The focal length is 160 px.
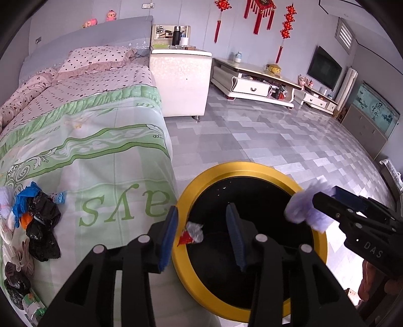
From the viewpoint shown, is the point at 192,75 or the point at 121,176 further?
the point at 192,75

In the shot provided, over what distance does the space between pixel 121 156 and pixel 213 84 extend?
224.9cm

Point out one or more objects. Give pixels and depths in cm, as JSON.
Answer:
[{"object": "green bedspread", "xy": [101, 161], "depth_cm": 26.5}, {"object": "TV cabinet", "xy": [254, 83], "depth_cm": 165.6}, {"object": "white nightstand", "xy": [181, 80], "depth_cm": 99.5}]

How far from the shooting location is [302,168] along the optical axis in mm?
1115

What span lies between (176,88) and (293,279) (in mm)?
1208

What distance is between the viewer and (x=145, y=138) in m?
0.32

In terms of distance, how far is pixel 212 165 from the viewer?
3.194ft

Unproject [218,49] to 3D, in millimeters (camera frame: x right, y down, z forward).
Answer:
(246, -1797, 1752)

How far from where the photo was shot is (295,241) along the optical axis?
247mm

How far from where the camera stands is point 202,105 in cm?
121.1

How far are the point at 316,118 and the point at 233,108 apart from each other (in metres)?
2.07

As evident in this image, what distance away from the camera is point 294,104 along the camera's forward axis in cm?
250.5

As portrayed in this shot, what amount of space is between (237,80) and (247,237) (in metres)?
1.92

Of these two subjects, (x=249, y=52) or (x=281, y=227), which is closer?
(x=281, y=227)

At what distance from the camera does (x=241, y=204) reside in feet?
1.04

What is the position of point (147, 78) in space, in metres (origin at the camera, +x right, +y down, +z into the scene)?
(-0.291, -0.507, 0.696)

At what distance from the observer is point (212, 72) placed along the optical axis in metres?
2.01

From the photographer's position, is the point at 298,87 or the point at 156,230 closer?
the point at 156,230
